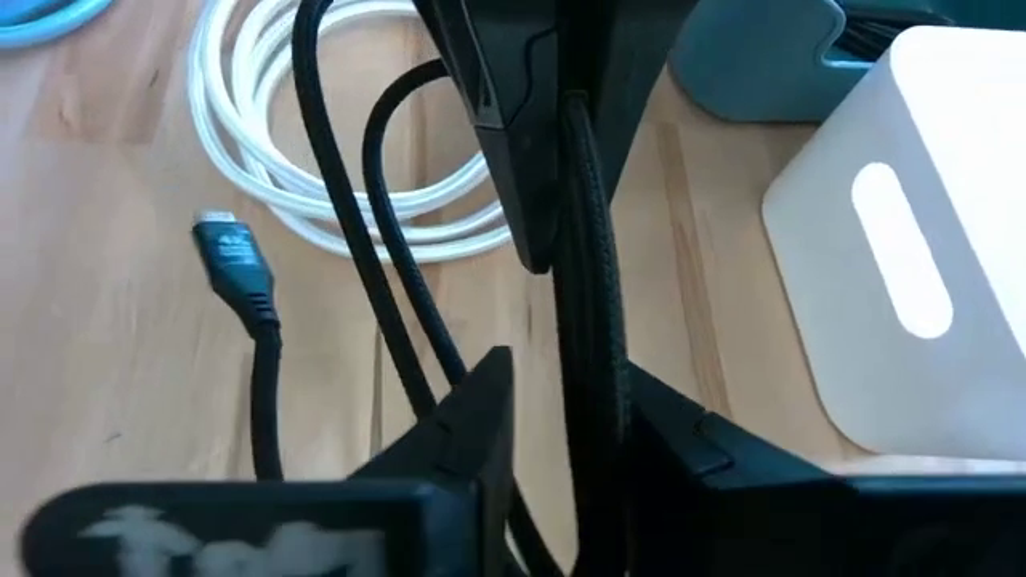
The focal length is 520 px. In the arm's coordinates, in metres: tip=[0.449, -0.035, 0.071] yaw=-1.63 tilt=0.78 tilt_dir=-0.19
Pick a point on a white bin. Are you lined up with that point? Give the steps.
White bin: pixel (895, 205)
Going straight down, the gripper lands at: (561, 375)
Gap right in the picture ≈ 0.114 m
Gap up in the picture ≈ 0.062 m
Picture right, in the arm's axes = (cos(yaw), sin(yaw)) = (cos(-1.63), sin(-1.63)) = (-0.059, -0.998)
Picture up, in the arm's axes = (-sin(yaw), cos(yaw)) = (0.998, -0.059)
Move = gap right · picture right + gap up · picture up = 0.114 · (-0.059, -0.998) + 0.062 · (0.998, -0.059) = (0.055, -0.117) m
Goal = tip + move = (0.449, -0.035) + (0.055, -0.117) = (0.504, -0.152) m
Distance to move = √(0.055² + (-0.117)²) = 0.129 m
Lined up (within 0.02 m)? 0.129 ≥ 0.02, so no
